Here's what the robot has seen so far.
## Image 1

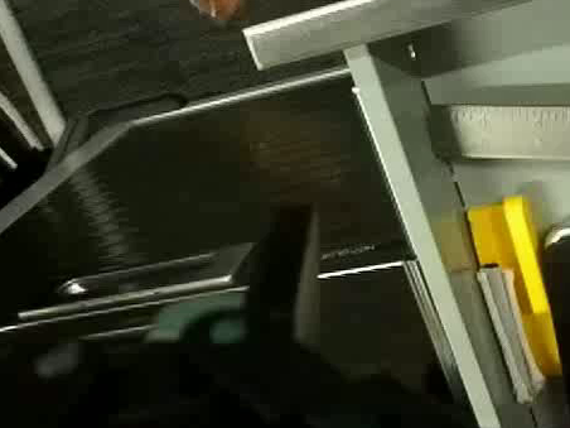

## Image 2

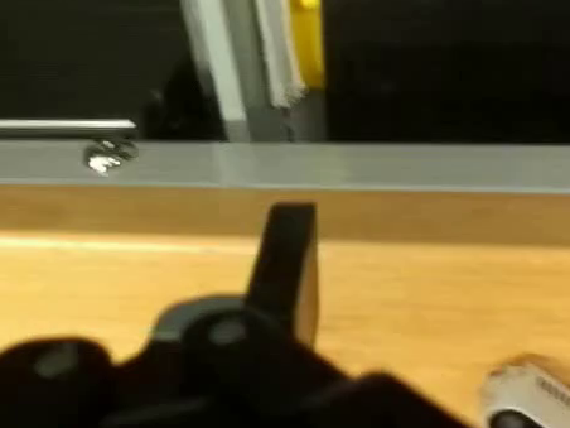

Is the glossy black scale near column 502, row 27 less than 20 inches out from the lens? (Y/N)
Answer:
Y
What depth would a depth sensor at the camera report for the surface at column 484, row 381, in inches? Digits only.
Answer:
14.0
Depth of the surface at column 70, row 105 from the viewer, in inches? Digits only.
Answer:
17.9
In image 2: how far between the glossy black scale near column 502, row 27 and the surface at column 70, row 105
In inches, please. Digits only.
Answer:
8.1
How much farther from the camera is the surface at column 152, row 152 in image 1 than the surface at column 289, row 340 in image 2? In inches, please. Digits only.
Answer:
39.4
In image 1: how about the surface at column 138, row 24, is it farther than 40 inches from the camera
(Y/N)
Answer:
Y
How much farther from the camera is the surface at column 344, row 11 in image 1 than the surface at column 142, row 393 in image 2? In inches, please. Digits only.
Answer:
10.1
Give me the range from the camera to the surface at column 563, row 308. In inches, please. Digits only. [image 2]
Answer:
13.0
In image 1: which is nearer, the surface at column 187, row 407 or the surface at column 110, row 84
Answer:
surface at column 187, row 407
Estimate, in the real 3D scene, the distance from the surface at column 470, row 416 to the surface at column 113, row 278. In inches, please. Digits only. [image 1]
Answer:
16.7
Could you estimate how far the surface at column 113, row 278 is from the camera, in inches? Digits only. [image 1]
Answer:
32.1
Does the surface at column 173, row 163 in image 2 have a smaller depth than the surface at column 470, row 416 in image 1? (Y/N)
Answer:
Y
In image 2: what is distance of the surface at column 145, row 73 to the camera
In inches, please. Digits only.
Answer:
18.7
